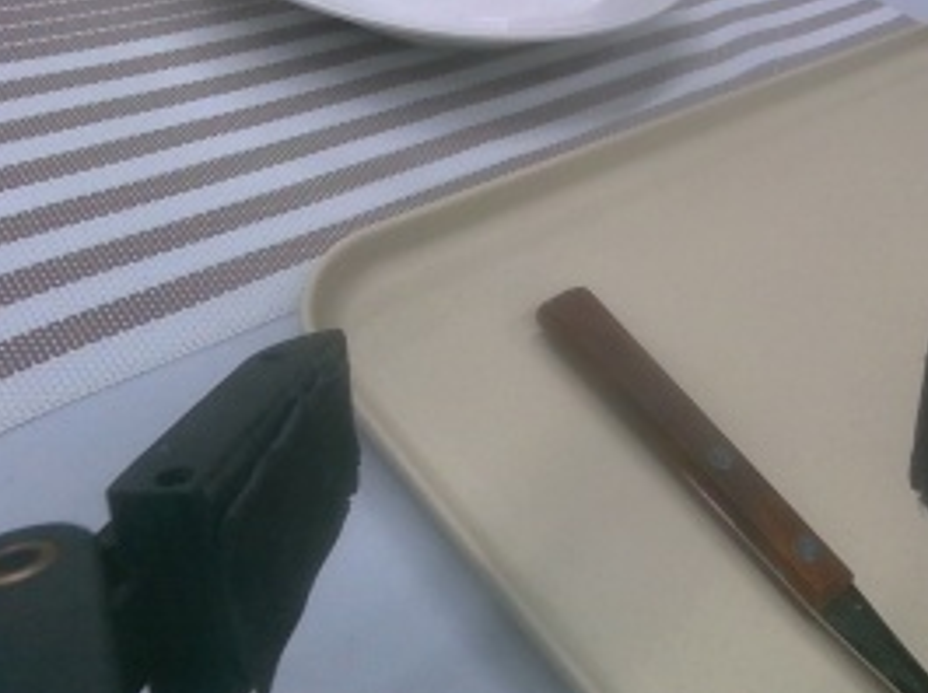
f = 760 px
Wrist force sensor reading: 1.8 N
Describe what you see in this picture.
A utensil with a brown wooden handle lies on a beige tray between dark gripper fingers, with a striped brown and white mat and part of a white dish behind it.
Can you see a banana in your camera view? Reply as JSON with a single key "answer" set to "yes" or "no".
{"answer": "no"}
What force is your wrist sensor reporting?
1.8 N
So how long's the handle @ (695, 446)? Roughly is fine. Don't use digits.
ten centimetres
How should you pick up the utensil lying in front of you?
Close your fingers across the wooden handle and lift it gently, keeping clear of the metal end.
